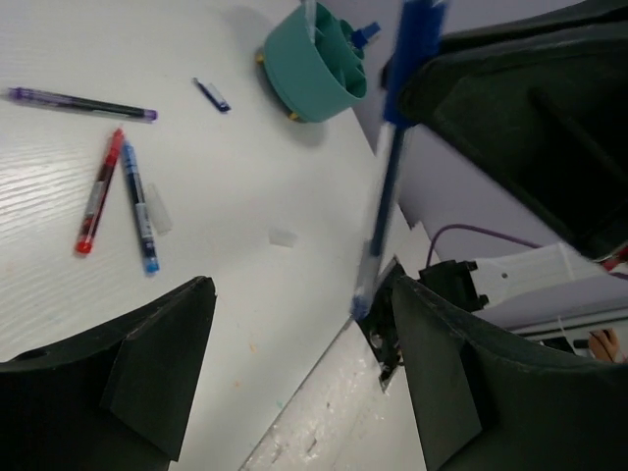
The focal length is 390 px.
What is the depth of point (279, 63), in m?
0.500
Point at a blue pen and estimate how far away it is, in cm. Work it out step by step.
Pixel: (147, 242)
Endpoints: (124, 140), (153, 273)
Size in the image = √((153 - 124)² + (273 - 140)²) = 136 px
Real size ≈ 11.8 cm
Distance = focal length · real size / size in the image = 390 · 11.8 / 136 = 33.8 cm
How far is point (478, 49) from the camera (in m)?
0.093
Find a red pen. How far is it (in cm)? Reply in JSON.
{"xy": [94, 208], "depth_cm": 28.5}
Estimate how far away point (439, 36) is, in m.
0.090
